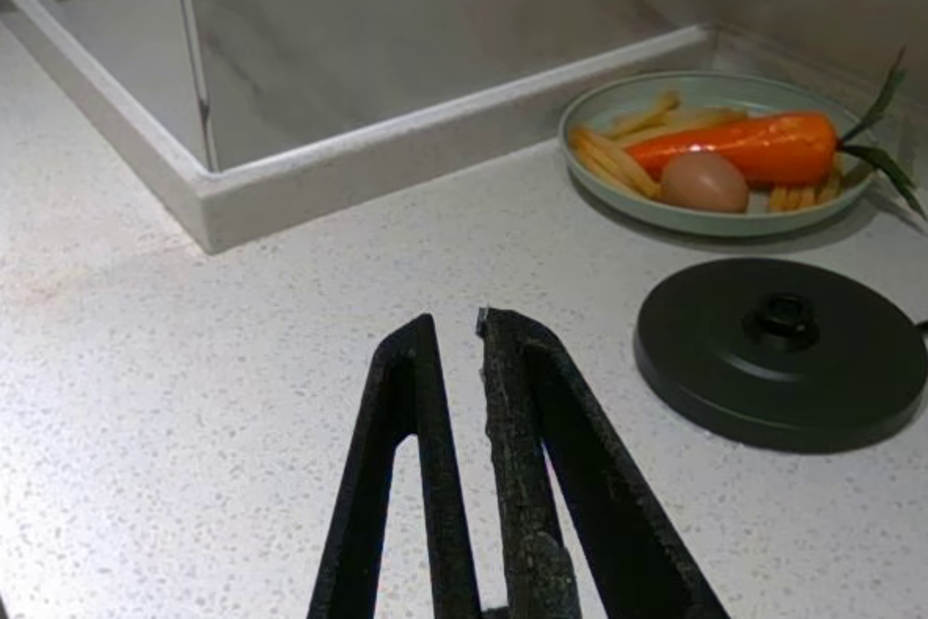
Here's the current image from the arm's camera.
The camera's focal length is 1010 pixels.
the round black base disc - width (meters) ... 0.132
